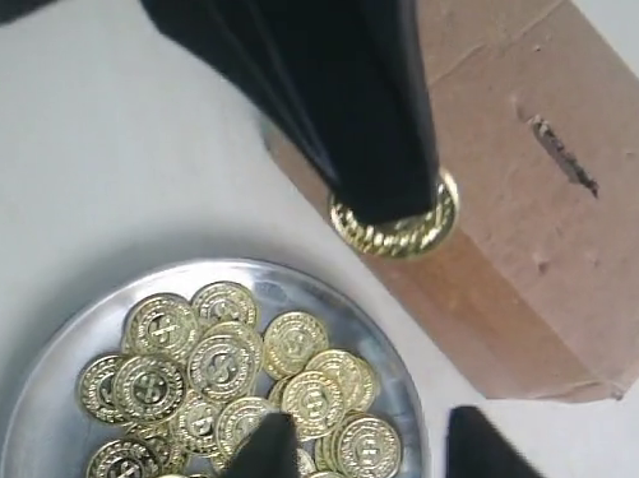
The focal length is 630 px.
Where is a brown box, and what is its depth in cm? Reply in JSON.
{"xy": [560, 283], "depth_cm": 27.1}
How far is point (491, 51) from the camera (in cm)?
28.5
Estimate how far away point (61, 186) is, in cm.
31.6
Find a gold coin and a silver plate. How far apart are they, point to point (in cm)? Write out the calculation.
Gold coin: pixel (314, 400), depth ~ 32.5 cm
Silver plate: pixel (50, 439), depth ~ 28.8 cm
Offset across the image ~ 11.7 cm
Depth offset = 32.5 - 28.8 = 3.7 cm
Total distance = sqrt(offset across the image**2 + depth offset**2) = sqrt(11.7**2 + 3.7**2) = 12.3 cm
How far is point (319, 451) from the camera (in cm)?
32.2
